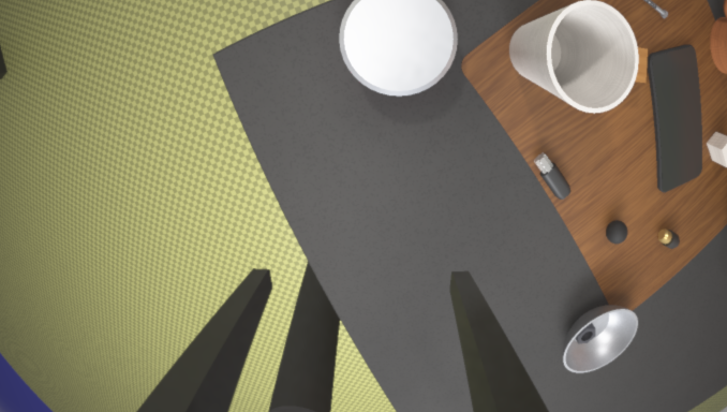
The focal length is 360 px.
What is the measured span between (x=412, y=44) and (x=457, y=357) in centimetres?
35.4

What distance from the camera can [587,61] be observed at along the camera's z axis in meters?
0.226

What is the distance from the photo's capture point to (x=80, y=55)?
1.100 m

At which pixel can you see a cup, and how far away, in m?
(579,55), 0.234 m

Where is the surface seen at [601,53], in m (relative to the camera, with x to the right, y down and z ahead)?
(0.171, -0.111, 0.208)

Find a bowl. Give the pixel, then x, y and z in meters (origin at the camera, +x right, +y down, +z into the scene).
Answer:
(606, 339), at (0.320, 0.180, 0.385)

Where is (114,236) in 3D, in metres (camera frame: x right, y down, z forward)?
(-1.183, 0.145, 1.444)

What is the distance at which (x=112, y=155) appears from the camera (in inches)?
50.34

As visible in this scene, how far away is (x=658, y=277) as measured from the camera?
0.358 m

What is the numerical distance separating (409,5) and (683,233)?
42.3 cm

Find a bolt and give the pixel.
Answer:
[655,6]

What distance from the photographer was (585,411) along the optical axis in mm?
480

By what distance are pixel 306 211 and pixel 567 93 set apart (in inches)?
9.49

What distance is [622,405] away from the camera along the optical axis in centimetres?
48.3

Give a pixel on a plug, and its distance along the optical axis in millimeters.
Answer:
(552, 176), 296 millimeters

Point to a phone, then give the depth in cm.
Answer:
(676,115), 26.5 cm

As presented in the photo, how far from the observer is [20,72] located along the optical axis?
3.640 ft

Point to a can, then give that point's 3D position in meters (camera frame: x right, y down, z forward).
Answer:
(398, 39), at (0.023, -0.117, 0.235)

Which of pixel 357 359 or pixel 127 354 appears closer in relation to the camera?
pixel 357 359

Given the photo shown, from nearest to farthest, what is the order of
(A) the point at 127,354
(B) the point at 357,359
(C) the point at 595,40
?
(C) the point at 595,40
(B) the point at 357,359
(A) the point at 127,354

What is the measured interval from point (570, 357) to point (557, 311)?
7.7 centimetres

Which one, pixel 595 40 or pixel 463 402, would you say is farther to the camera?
pixel 463 402

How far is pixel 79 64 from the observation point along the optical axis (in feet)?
3.663
